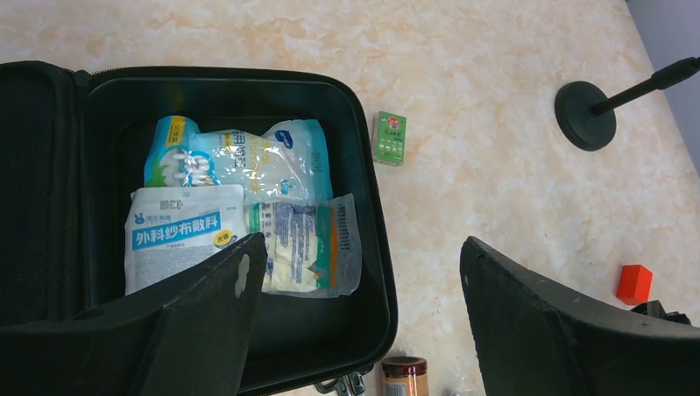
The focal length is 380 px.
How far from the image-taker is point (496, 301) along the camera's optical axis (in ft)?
0.353

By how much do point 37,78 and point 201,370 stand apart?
279mm

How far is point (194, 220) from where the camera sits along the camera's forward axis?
1.098ft

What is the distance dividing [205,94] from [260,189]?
0.319 ft

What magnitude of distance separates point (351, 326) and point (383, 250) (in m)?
0.101

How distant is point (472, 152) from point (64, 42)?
0.456m

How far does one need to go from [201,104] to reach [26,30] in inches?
6.98

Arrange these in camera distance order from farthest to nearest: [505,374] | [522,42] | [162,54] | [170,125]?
[522,42] > [162,54] > [170,125] > [505,374]

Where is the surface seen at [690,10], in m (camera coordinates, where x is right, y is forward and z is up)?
(0.594, 0.638, 0.327)

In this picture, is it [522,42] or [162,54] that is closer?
[162,54]

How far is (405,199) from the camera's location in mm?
439

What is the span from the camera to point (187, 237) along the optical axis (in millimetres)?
331

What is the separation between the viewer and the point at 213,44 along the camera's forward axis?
0.407m

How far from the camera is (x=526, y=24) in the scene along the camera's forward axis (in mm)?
575

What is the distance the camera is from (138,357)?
0.067 meters

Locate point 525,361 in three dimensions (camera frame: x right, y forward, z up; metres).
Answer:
(0.042, 0.088, -0.039)

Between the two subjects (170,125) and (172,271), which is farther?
(170,125)

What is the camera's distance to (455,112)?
491 mm

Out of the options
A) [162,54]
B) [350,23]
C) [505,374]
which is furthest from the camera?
[350,23]

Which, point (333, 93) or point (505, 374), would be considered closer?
point (505, 374)

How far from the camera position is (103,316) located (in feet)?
0.237

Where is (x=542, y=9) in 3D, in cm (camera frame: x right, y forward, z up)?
(31.1, 59.7, 30.4)

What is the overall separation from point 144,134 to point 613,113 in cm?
63.8
